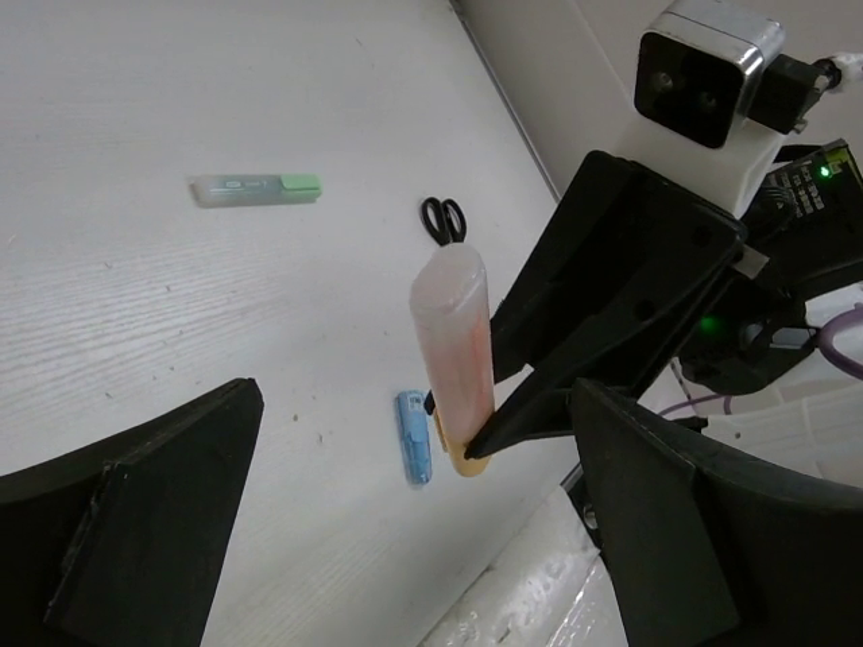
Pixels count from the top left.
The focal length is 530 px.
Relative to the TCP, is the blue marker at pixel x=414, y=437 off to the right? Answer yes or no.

no

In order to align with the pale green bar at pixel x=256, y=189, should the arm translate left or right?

left

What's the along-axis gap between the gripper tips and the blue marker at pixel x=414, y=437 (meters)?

0.143m

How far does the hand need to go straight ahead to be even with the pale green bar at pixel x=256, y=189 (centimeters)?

30.2cm

